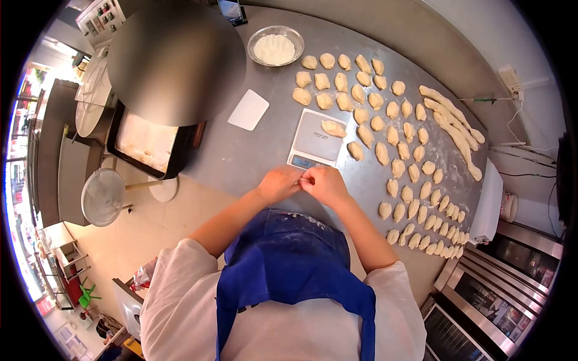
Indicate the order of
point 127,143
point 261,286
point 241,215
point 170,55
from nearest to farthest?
point 261,286 → point 241,215 → point 170,55 → point 127,143

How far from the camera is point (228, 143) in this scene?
0.58 metres

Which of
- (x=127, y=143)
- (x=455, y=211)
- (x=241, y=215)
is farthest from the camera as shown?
(x=455, y=211)

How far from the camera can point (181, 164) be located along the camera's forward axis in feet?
1.82

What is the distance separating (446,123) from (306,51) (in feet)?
2.17

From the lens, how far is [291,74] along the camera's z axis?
1.856ft

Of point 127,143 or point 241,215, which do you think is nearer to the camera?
point 241,215

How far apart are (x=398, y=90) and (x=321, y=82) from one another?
12.11 inches

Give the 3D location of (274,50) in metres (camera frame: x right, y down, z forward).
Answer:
(-0.053, -0.451, 0.533)

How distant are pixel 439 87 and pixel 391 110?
38.0 cm

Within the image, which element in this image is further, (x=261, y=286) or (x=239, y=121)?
(x=239, y=121)

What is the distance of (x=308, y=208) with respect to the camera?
2.005 ft

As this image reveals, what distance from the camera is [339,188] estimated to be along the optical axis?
40.3 centimetres

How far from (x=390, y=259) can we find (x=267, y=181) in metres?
0.35

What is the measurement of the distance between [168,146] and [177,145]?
0.187ft

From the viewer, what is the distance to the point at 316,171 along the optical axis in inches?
16.24

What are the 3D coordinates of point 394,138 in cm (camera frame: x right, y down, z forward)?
(36.8, -14.2, 55.8)

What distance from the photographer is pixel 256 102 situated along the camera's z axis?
1.856 feet

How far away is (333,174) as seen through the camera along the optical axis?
407mm

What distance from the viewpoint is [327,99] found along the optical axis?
0.54 meters

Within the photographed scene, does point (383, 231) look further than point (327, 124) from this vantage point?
Yes

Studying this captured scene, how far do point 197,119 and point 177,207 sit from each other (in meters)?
1.05

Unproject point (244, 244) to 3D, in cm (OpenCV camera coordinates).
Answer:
(-10.7, 15.7, 41.2)
